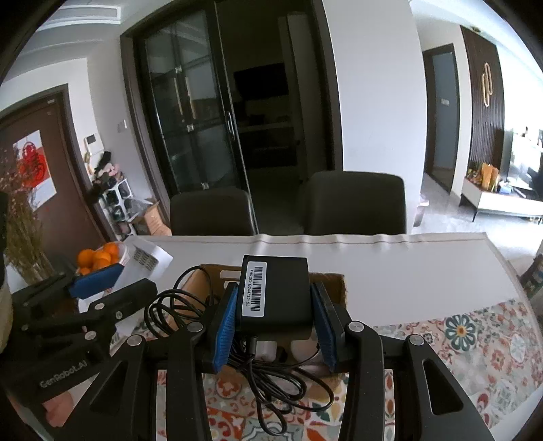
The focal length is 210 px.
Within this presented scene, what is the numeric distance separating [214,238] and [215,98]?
1.142 meters

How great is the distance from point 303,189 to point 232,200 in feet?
3.610

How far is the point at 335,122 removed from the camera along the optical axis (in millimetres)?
1106

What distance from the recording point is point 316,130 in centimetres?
135.5

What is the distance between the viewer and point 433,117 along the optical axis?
2.264 meters

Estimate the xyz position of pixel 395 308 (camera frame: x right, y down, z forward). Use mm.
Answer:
(253, 156, 364)

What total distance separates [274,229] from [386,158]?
1.156 m

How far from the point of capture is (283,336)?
104 mm

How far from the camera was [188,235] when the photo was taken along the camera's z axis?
2.506ft

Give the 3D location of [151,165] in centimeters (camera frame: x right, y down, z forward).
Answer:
(-106.1, -58.7, 151.7)

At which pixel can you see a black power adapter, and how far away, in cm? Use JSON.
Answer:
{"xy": [275, 295], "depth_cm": 11.2}

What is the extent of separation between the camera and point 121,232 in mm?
1715

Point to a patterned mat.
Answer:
[475, 339]

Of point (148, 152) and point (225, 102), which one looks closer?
point (225, 102)

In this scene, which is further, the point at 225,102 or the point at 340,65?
the point at 225,102

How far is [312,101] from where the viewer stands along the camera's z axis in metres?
1.236

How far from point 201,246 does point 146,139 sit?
140.7cm

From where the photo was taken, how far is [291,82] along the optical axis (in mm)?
1212

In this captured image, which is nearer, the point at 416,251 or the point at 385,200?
the point at 416,251
